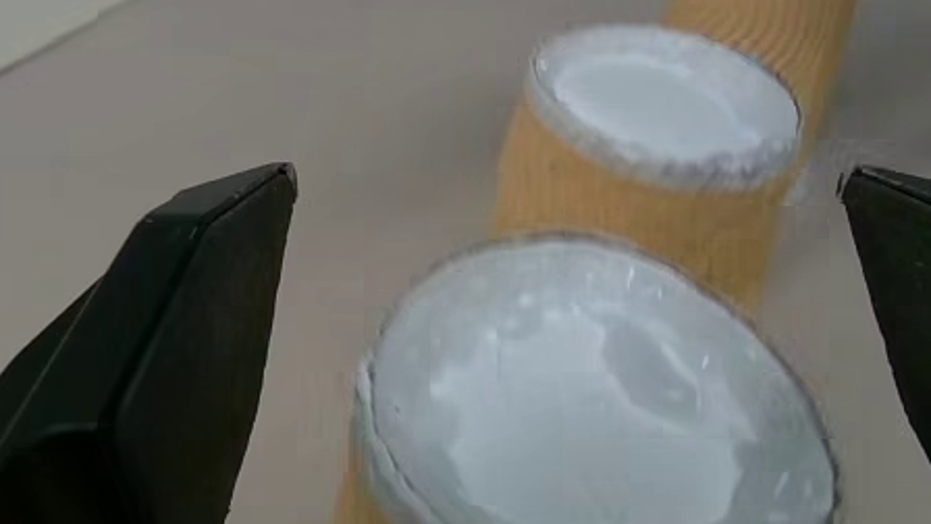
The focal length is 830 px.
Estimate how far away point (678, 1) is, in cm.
24.9
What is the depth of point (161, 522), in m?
0.07
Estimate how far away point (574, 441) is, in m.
0.09
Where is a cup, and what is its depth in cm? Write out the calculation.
Location: (582, 441)
Endpoints: (354, 426), (828, 445)
Span in the image = sqrt((828 - 354)^2 + (445 - 426)^2) = 474 px
Real span ≈ 4.9 cm
Distance from the camera = focal length * real span / span in the image = 830 * 4.9 / 474 = 8.6 cm
